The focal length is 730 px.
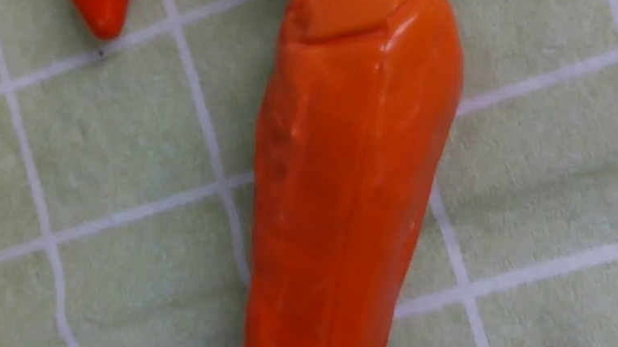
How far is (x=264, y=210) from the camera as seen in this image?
140 millimetres

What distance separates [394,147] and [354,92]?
12mm

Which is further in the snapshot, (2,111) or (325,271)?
(2,111)

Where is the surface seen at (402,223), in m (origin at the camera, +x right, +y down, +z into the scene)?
(0.018, 0.009, 0.139)

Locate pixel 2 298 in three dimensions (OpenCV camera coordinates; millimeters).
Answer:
(-76, 31, 189)

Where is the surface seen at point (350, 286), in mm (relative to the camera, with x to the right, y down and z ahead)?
(8, 21, 136)

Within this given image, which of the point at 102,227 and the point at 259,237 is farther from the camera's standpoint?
the point at 102,227

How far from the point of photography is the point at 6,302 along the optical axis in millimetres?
189

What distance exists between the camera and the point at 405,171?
0.440 ft

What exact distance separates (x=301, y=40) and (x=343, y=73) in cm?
1.0

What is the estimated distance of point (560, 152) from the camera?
0.500 feet

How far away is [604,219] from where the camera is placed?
14.9 centimetres

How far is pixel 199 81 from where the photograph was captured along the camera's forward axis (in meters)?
0.18

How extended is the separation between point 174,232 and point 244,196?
19mm

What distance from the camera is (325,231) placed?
134 millimetres

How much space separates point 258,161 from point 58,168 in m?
0.07

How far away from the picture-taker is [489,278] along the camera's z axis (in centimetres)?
15.5

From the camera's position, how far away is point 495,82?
157mm

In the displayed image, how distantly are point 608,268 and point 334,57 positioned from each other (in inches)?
2.84

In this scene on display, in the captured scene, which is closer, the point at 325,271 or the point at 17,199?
the point at 325,271

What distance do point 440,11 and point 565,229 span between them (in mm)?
54
